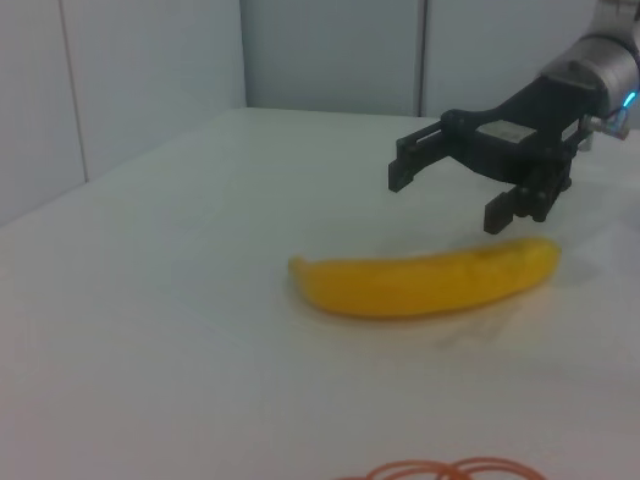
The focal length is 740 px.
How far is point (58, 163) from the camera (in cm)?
72.8
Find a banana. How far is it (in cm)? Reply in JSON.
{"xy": [426, 285], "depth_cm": 46.6}
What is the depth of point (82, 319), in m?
0.504
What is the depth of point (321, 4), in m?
0.980
